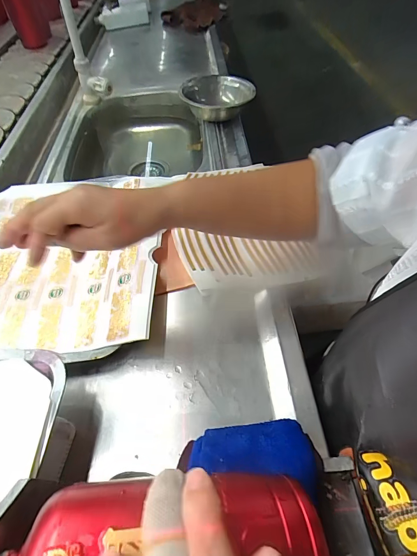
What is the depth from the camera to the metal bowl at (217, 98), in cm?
71.8
